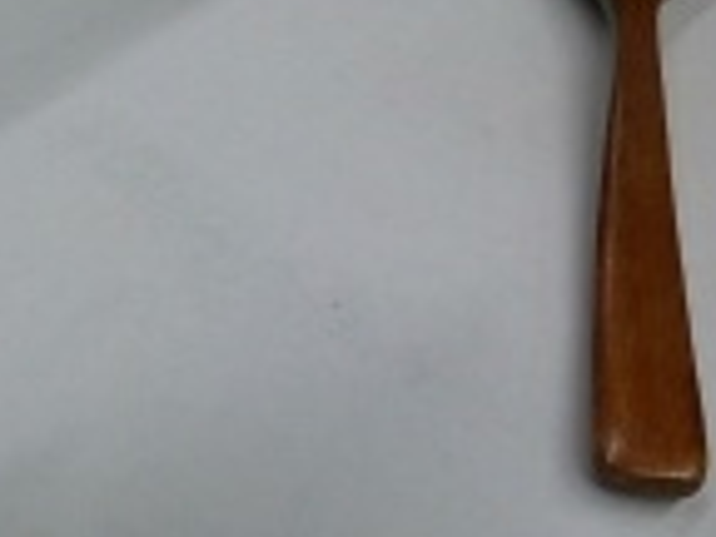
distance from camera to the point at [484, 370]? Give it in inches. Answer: 6.3 in
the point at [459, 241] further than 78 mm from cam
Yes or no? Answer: Yes
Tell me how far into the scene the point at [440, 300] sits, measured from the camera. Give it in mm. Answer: 168 mm
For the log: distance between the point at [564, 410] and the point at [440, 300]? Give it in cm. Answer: 2.6 cm
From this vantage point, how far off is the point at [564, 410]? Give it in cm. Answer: 15.6 cm
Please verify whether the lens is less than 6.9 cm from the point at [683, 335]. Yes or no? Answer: No
